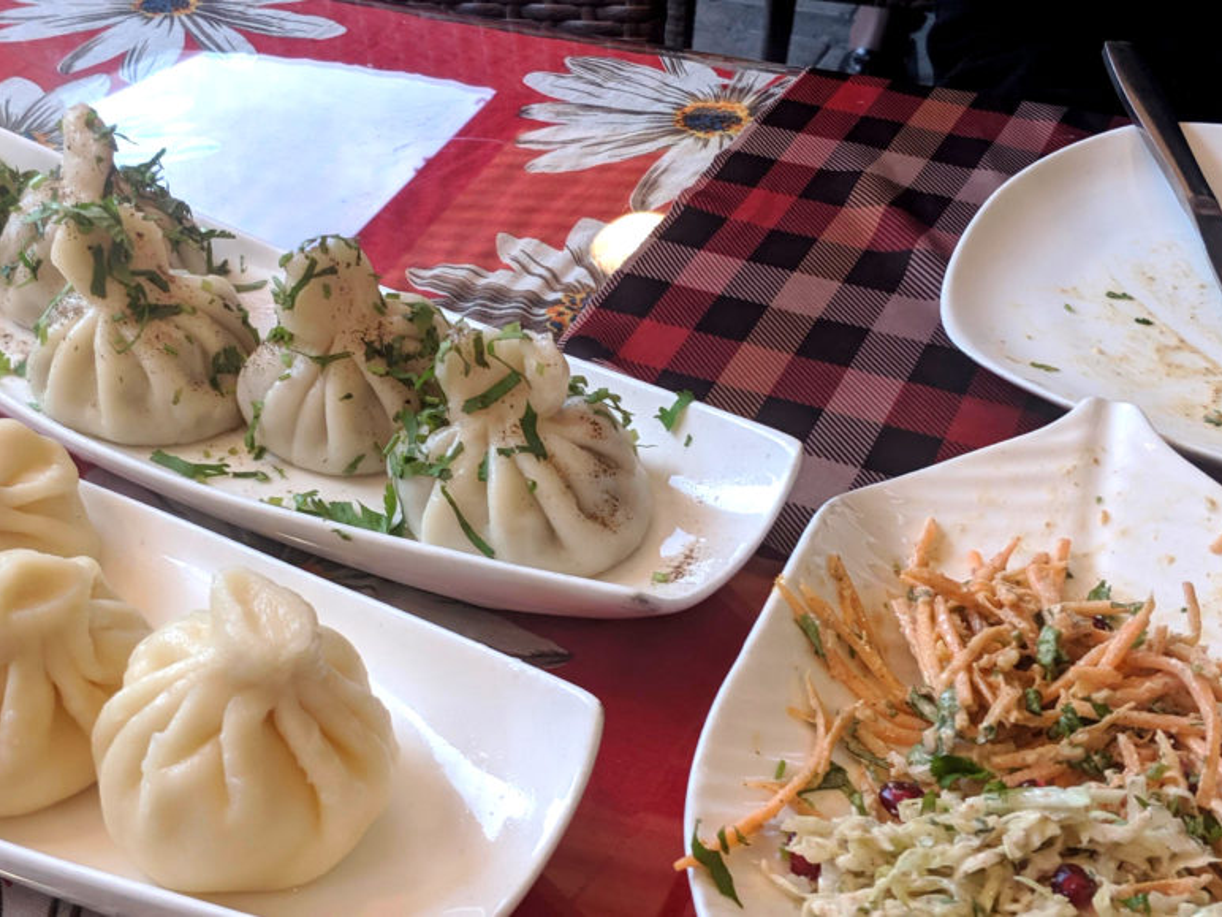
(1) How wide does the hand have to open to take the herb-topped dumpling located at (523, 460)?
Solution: 7.0 centimeters
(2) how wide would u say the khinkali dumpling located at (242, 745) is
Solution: 7.0 centimeters
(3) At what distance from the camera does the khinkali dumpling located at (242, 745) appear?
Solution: 38.1 centimeters
